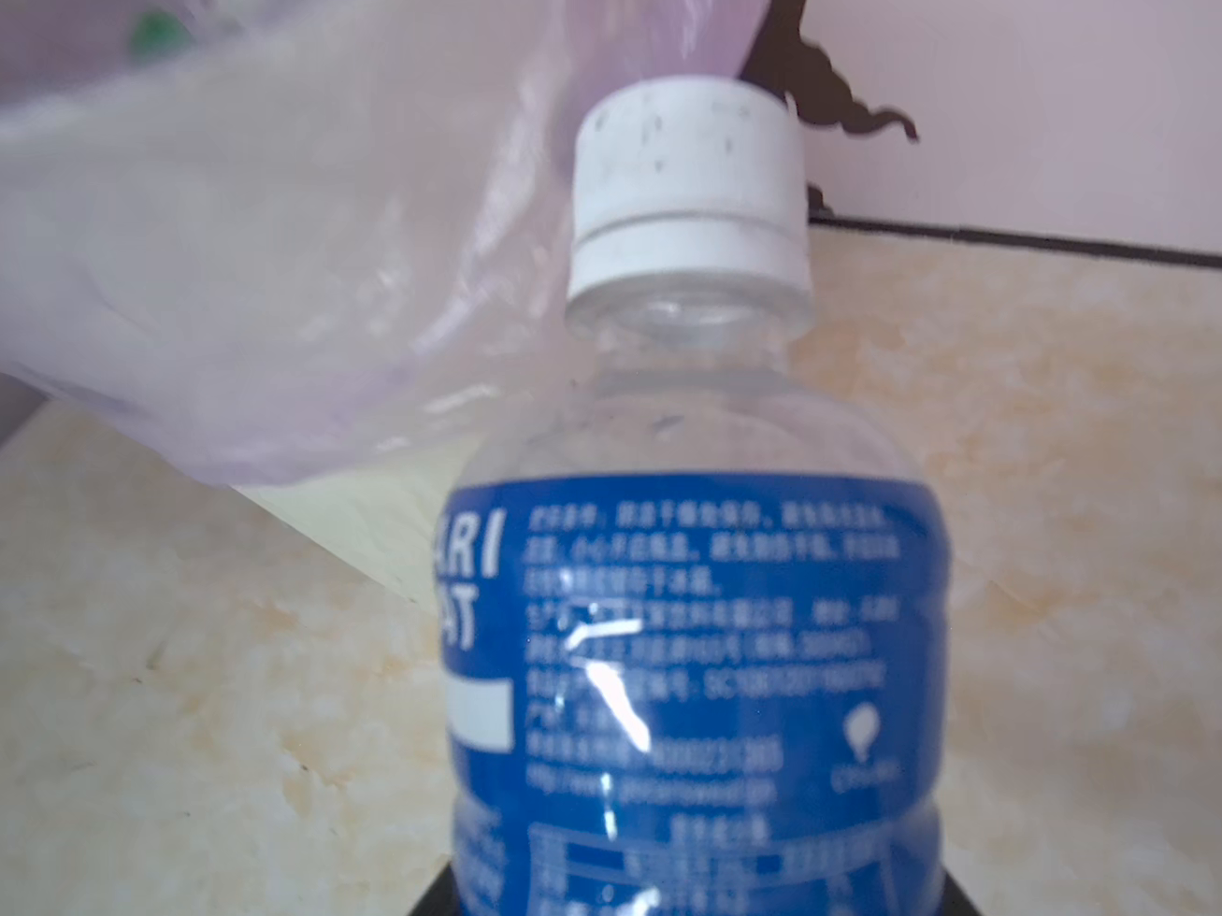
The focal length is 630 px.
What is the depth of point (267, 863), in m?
0.326
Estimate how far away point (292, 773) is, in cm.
34.8
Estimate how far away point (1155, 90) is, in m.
0.414
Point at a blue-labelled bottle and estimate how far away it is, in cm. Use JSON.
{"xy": [692, 557], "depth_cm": 5.0}
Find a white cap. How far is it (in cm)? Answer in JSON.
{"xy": [692, 179], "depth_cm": 6.7}
